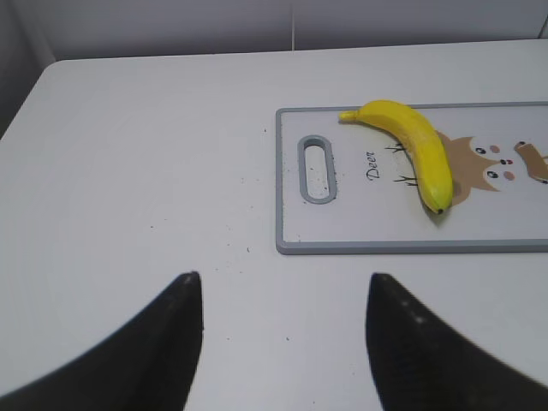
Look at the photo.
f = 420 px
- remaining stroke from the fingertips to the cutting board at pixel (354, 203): 12.4 in
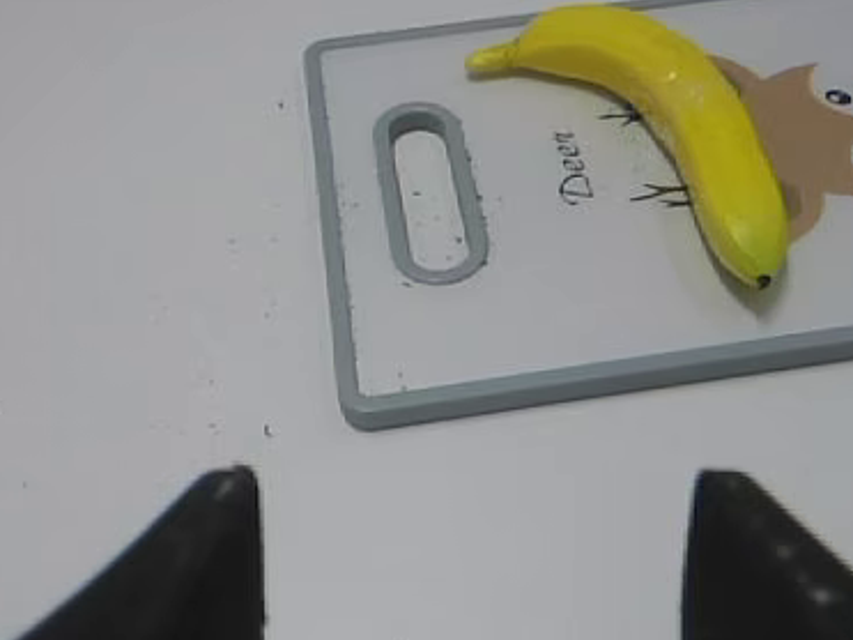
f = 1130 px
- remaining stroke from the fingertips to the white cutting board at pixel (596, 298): 12.2 in
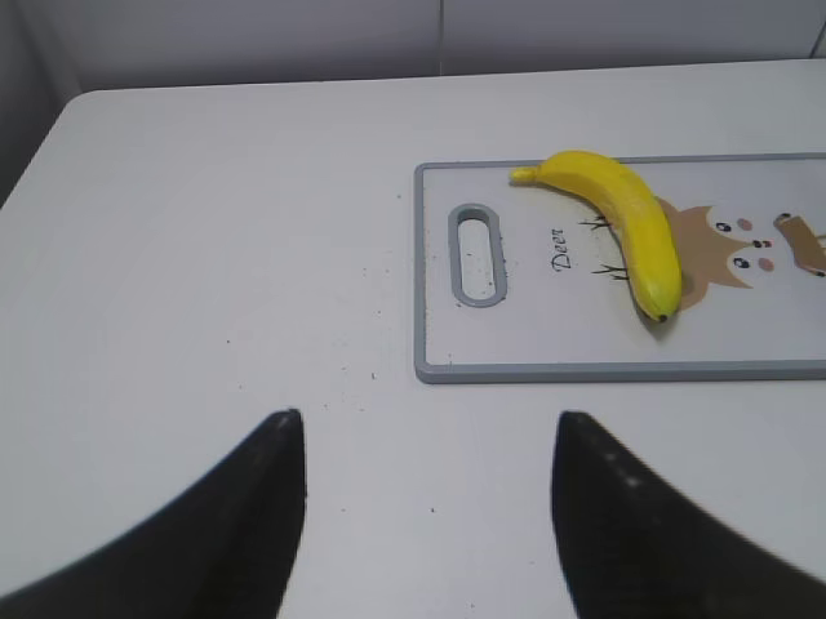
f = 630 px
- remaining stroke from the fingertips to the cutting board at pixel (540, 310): 12.3 in
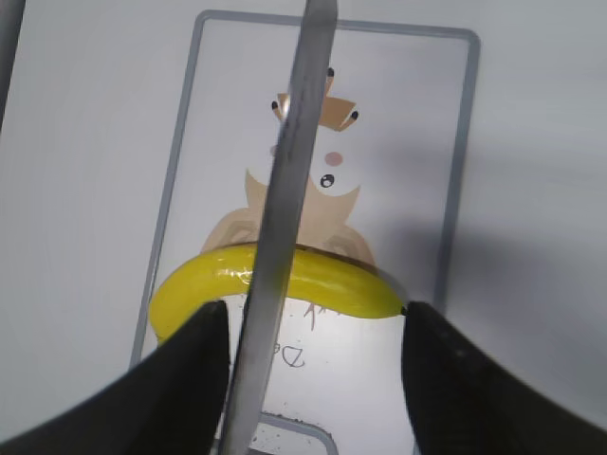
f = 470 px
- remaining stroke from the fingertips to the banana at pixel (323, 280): 7.0 in
